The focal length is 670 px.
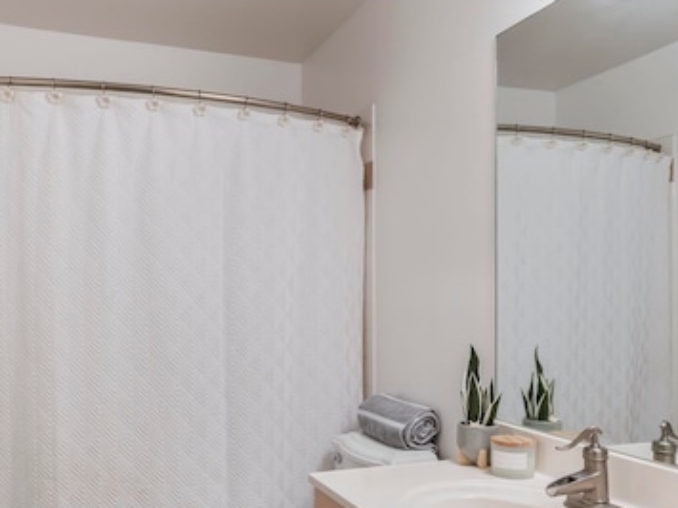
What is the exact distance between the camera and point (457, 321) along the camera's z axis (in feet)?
6.54

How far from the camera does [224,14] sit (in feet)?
8.92

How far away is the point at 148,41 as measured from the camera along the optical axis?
2991 mm

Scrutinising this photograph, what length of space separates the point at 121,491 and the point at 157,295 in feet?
2.14

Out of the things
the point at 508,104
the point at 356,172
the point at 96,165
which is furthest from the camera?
the point at 356,172

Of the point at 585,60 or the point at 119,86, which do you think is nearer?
the point at 585,60

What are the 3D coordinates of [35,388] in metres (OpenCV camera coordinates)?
(-0.95, 0.42, 2.04)

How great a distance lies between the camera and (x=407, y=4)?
2300 millimetres

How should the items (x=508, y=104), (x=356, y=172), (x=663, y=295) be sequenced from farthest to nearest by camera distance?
(x=356, y=172), (x=508, y=104), (x=663, y=295)

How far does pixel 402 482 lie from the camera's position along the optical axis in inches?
61.5

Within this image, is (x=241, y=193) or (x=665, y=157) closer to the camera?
(x=665, y=157)

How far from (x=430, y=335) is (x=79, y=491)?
123 cm

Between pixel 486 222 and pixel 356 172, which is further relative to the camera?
pixel 356 172

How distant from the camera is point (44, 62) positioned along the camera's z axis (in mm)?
2836

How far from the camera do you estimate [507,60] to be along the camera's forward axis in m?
1.82

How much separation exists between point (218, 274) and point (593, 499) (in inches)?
54.0

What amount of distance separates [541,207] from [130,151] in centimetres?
130

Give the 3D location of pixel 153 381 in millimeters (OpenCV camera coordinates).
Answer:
(-612, 420, 2165)

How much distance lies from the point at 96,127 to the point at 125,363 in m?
0.77

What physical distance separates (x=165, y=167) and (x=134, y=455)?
3.15ft

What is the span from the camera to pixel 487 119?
6.20 feet

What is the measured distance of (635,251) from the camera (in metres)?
1.50

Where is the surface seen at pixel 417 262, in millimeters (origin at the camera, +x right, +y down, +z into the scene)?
(255, 31, 2228)
